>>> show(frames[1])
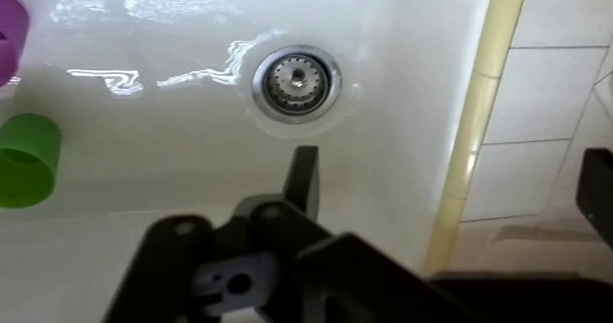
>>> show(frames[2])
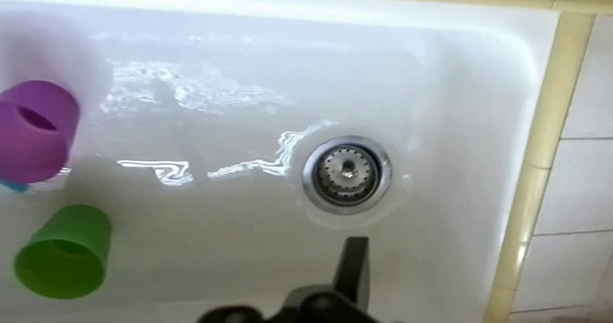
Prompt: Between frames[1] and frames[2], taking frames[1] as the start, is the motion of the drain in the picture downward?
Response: yes

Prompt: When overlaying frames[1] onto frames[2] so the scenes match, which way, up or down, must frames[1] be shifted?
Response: down

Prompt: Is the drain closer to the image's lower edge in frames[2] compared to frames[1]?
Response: yes

